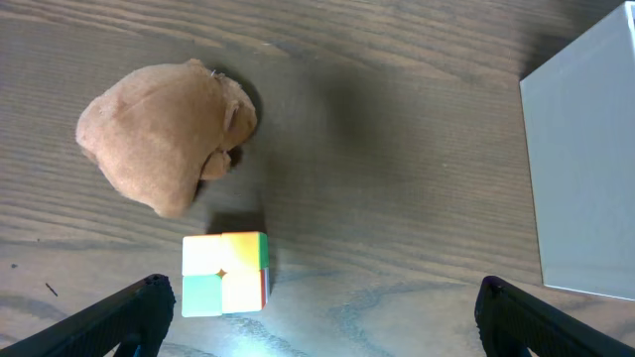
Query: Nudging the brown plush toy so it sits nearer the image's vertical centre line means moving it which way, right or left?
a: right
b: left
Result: a
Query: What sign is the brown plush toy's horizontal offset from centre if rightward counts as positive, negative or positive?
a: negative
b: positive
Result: a
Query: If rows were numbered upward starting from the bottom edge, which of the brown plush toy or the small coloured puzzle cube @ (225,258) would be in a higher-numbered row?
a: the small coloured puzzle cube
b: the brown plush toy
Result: b
